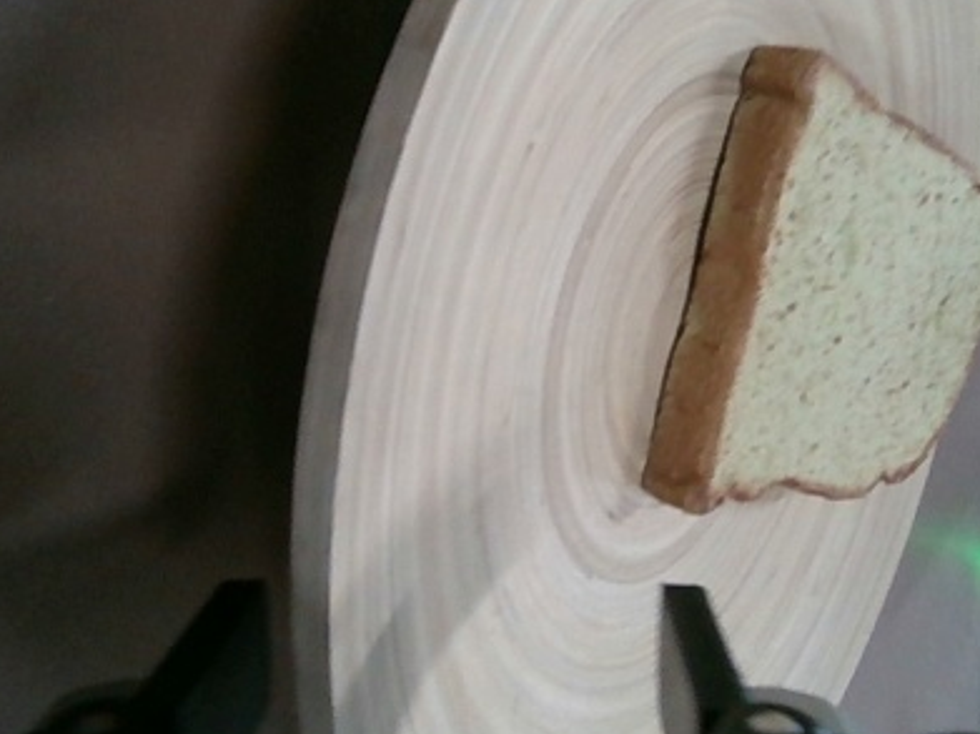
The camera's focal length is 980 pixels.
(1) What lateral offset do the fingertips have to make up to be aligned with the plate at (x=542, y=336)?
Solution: Probably 14 mm right.
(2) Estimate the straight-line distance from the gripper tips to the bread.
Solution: Around 147 mm to the bread.
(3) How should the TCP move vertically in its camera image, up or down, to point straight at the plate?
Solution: Head up to aim at the plate.
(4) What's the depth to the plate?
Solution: It's 195 mm away.
